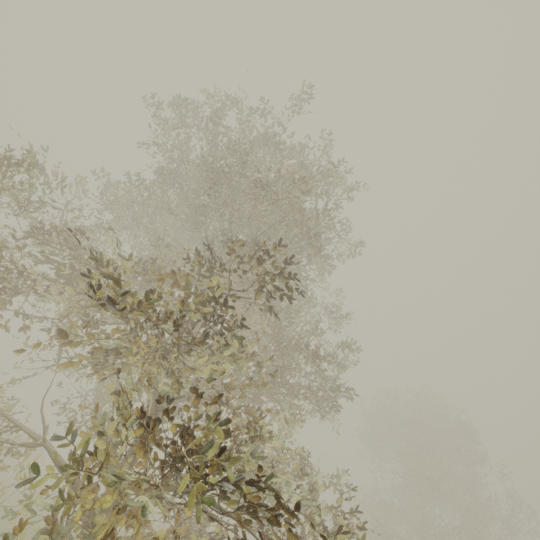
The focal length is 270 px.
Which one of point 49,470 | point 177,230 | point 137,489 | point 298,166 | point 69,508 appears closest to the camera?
point 49,470

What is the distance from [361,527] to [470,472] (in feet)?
87.0

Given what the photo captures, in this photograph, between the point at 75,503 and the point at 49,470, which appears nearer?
the point at 49,470

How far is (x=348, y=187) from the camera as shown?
28.4 feet

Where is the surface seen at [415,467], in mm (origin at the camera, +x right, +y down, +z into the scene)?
(11918, 16202, 22109)

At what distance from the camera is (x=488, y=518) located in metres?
21.5

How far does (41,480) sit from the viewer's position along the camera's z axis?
7.50 ft

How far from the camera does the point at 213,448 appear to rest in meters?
2.37

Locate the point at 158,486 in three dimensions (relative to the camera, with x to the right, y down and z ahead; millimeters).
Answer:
(-1147, 2220, 2770)

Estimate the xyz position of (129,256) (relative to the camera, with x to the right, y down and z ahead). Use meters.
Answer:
(-1.87, -0.19, 3.60)

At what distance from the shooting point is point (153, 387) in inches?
210

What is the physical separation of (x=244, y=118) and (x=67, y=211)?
5184mm

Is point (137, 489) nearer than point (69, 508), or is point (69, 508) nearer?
point (69, 508)

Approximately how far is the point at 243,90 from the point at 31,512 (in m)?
10.5

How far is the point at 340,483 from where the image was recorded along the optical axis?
25.8ft

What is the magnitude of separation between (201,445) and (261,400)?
6.11 m

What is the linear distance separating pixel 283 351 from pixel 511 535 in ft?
101

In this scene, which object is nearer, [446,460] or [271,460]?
[271,460]

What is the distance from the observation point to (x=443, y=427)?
27.0m

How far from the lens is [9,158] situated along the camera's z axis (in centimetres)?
527

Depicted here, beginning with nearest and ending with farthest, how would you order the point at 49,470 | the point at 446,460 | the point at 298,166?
the point at 49,470 < the point at 298,166 < the point at 446,460

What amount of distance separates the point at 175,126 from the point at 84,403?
903 cm

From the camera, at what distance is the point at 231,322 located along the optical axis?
793 centimetres
